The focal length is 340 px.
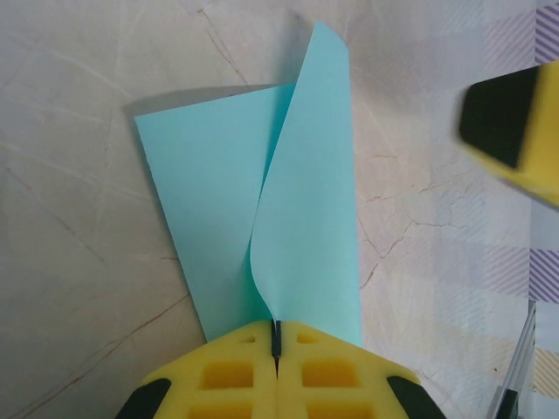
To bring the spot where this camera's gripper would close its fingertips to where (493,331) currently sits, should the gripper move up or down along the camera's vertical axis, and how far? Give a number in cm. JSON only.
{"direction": "down", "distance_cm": 8.1}

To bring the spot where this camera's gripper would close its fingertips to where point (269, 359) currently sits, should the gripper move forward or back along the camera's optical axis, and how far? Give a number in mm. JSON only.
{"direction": "back", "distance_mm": 24}

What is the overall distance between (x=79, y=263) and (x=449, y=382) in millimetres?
254

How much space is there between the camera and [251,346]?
0.07 metres

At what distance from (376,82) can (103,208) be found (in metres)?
0.12

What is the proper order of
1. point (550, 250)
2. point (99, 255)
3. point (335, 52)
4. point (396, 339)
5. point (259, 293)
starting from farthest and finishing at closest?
point (550, 250)
point (396, 339)
point (335, 52)
point (259, 293)
point (99, 255)

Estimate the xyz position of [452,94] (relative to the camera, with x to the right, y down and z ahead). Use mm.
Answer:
(107, -70, 205)

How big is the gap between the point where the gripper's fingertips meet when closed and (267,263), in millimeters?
21

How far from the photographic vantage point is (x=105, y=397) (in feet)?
0.22

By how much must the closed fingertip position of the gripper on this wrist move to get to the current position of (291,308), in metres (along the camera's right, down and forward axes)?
(0.004, -0.006, 0.009)

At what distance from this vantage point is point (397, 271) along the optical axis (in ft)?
0.53

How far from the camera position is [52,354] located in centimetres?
5.9

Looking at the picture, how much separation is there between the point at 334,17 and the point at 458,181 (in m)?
0.15

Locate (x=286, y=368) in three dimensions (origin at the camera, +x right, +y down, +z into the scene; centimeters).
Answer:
(0.2, 3.0, 6.5)

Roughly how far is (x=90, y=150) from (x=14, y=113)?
0.040 feet

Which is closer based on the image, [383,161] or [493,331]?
[383,161]

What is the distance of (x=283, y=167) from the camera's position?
97 millimetres

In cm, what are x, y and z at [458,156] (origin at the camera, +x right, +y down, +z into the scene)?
(11.9, -3.5, 22.0)

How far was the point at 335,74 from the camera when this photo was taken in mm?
113

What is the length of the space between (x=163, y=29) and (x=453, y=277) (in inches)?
8.84

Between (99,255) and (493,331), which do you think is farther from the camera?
(493,331)

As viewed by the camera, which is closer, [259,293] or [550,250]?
[259,293]

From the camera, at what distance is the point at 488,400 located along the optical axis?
0.33 meters

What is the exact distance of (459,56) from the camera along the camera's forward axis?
0.21 m

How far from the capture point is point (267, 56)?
93 mm

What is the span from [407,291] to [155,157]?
145 millimetres

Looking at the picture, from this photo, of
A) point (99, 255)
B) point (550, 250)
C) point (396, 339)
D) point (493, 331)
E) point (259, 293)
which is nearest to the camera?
point (99, 255)
